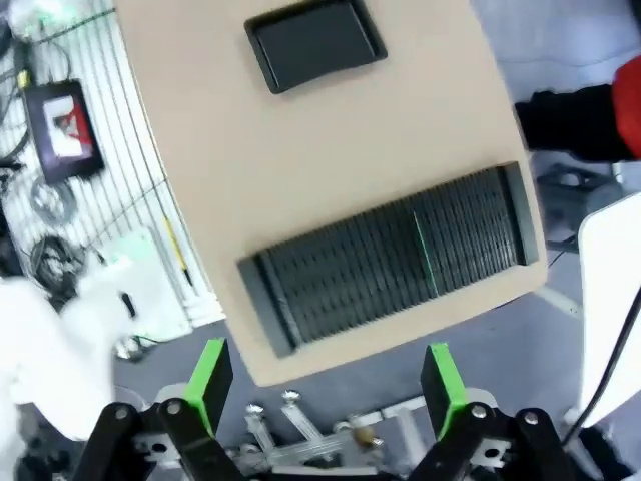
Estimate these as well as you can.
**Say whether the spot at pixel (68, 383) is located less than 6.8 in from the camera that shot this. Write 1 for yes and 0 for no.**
0

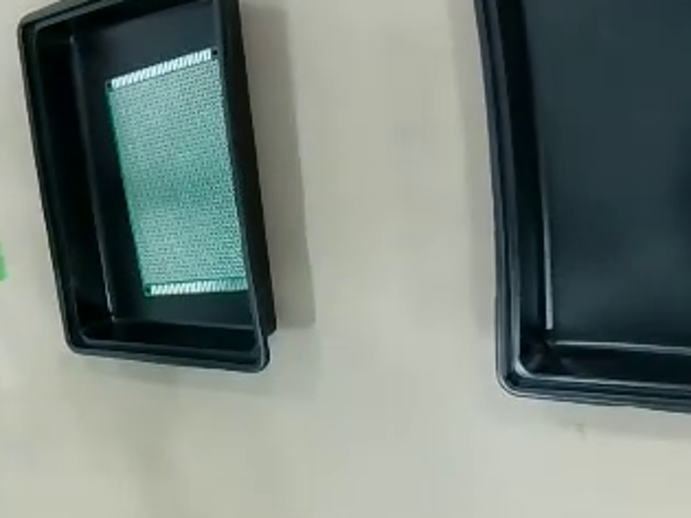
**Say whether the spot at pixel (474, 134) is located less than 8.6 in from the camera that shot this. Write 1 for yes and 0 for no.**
0

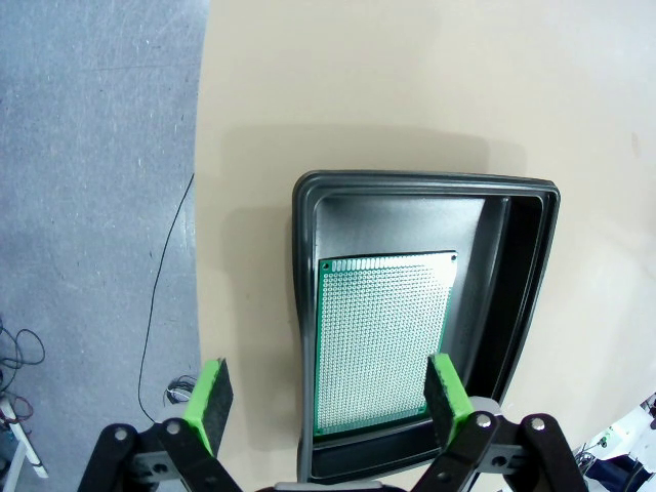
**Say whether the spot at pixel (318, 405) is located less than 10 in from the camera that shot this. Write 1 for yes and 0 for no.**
1

